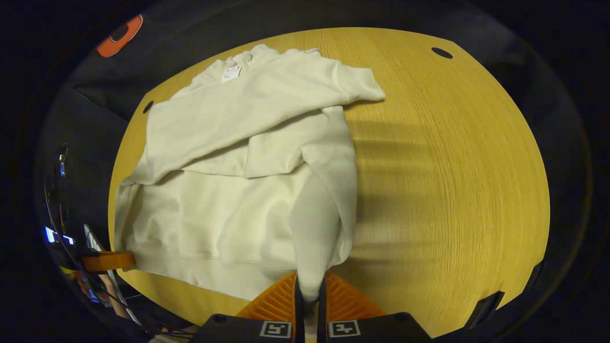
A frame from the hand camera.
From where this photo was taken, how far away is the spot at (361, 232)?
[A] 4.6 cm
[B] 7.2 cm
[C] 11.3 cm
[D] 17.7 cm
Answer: D
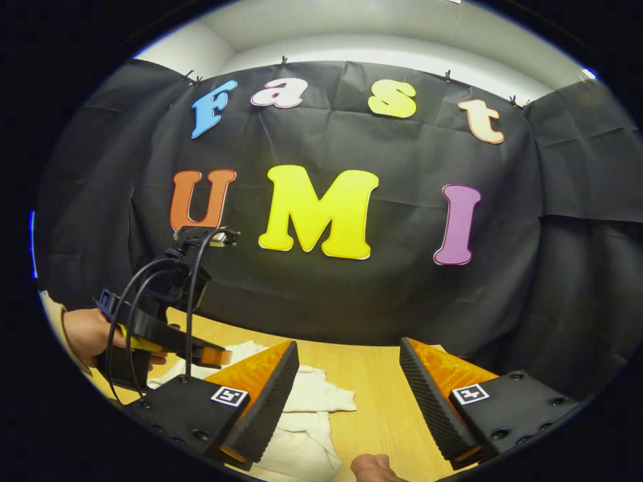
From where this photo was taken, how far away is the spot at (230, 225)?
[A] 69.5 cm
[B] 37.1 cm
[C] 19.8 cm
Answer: A
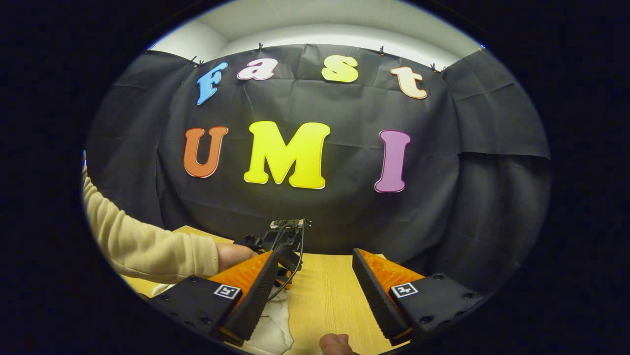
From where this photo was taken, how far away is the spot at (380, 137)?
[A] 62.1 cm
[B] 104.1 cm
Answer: A
